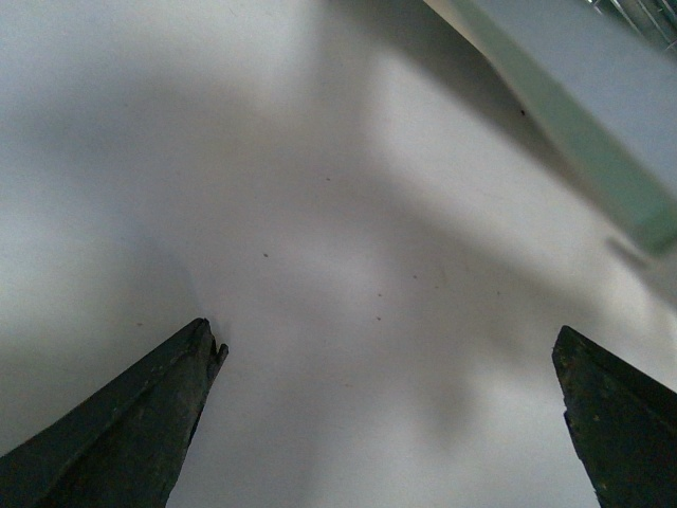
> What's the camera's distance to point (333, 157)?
140 millimeters
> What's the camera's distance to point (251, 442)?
103 millimeters
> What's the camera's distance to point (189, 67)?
117 millimeters
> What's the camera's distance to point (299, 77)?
139 millimeters
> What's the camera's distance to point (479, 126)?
198 millimeters
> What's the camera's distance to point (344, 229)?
136 millimeters
